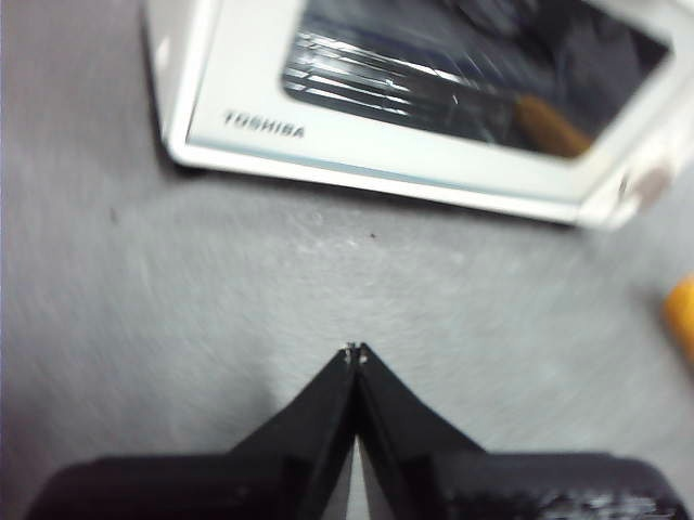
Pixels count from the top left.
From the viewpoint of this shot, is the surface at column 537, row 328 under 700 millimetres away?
Yep
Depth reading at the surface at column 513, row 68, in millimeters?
About 256 millimetres
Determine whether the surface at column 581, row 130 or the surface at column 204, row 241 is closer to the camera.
The surface at column 204, row 241
